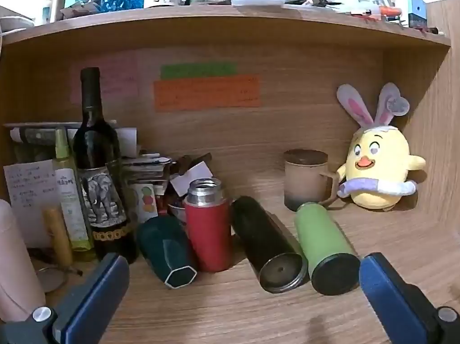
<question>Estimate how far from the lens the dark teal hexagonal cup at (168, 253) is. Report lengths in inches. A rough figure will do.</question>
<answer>14 inches.</answer>
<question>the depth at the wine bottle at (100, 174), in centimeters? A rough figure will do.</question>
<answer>Its depth is about 34 centimeters.</answer>
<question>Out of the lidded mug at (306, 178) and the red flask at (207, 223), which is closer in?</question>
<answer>The red flask is closer to the camera.</answer>
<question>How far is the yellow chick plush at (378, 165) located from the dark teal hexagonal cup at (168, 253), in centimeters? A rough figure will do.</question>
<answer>They're about 42 centimeters apart.</answer>
